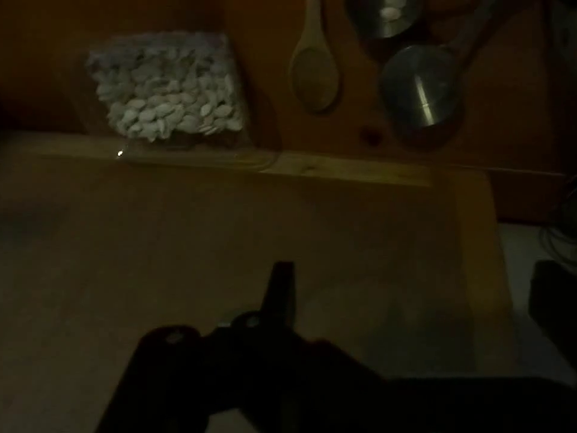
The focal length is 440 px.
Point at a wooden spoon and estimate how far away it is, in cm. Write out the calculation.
Pixel: (314, 69)
Opposite edges: (291, 59), (331, 53)
Size in the image = √((331 - 291)² + (59 - 53)²) = 40 px
Physical size ≈ 4.4 cm
Distance from the camera = focal length · physical size / size in the image = 440 · 4.4 / 40 = 48.4 cm
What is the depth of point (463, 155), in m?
0.532
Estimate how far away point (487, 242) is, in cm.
44.3
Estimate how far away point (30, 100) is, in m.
0.547
